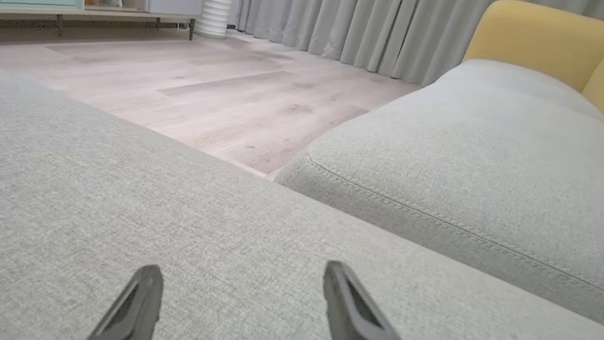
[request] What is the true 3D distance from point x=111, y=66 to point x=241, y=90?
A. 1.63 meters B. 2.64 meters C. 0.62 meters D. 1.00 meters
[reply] C
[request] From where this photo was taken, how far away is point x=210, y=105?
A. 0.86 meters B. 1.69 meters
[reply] B
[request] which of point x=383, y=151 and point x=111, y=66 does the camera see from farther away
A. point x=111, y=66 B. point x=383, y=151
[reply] A
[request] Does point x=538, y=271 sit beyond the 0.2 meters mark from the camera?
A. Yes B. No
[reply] A
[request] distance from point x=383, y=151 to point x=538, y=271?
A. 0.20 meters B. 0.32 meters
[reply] A
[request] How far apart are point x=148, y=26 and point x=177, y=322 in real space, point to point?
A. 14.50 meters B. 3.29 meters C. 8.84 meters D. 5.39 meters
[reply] B
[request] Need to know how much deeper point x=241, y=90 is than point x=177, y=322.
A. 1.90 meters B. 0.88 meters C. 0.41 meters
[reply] A
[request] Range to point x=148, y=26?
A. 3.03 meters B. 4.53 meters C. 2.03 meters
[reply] A
